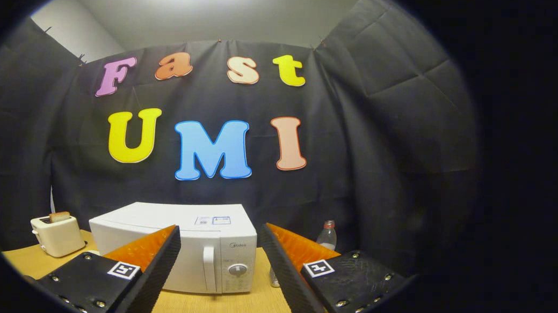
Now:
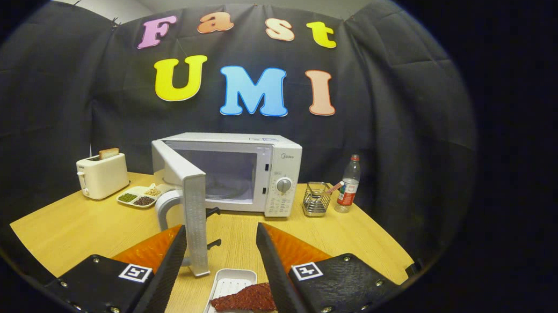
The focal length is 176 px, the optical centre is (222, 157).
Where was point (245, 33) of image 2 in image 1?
[204, 78]
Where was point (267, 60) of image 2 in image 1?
[228, 110]
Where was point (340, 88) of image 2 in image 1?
[310, 133]
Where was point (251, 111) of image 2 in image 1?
[209, 174]
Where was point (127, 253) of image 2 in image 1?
on the gripper
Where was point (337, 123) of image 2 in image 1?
[308, 174]
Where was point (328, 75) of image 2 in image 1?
[296, 121]
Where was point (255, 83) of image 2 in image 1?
[213, 141]
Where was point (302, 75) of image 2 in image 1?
[267, 125]
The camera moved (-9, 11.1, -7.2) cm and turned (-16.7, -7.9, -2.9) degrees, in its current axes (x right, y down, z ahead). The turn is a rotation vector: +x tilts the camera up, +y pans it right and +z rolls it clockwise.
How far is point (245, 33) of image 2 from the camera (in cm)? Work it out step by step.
Same point in image 1: (204, 78)
Lens distortion: too large to triangulate
Depth ~ 73.3 cm
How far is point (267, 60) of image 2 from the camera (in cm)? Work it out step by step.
Same point in image 1: (228, 110)
Lens distortion: too large to triangulate
Depth ~ 75.2 cm
